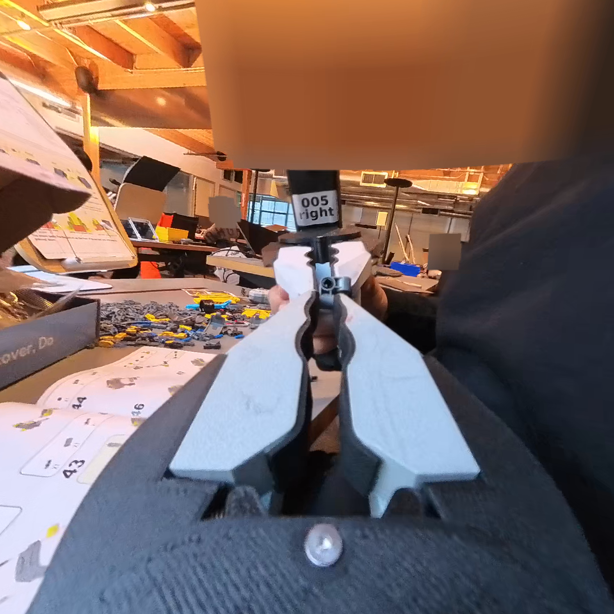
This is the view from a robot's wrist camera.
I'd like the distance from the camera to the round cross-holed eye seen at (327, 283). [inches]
6.1 inches.
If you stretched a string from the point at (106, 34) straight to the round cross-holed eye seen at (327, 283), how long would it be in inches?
269.2 inches.
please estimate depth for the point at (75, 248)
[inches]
24.8 inches.
